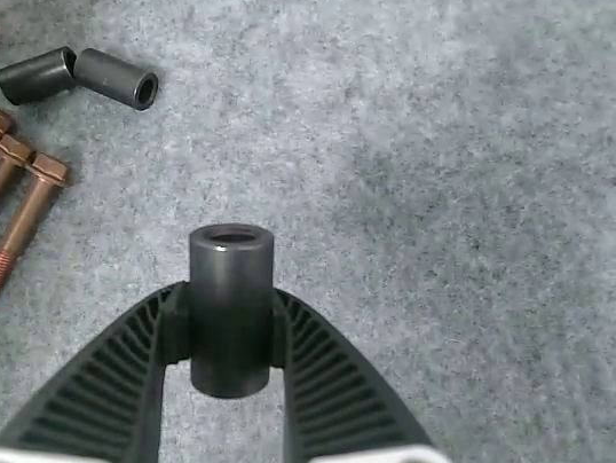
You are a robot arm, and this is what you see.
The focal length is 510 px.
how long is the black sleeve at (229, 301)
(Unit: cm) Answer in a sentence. End to end, the black sleeve at (229, 301) spans about 4.1 centimeters.
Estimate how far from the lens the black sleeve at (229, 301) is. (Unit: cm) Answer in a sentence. From the lens, the black sleeve at (229, 301) is about 11.5 centimeters away.
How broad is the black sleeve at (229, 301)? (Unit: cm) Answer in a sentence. The breadth of the black sleeve at (229, 301) is about 1.9 centimeters.
